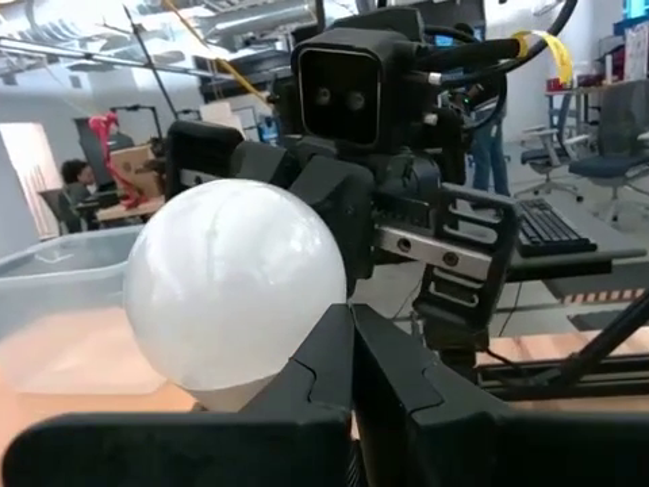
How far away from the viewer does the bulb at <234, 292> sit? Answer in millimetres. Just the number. 122
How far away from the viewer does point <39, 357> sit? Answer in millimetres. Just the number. 812
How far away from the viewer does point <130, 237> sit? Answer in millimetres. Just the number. 985
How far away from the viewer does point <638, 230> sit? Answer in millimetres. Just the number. 3311
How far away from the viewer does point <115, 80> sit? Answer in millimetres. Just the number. 5272
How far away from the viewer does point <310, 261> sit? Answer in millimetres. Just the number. 130
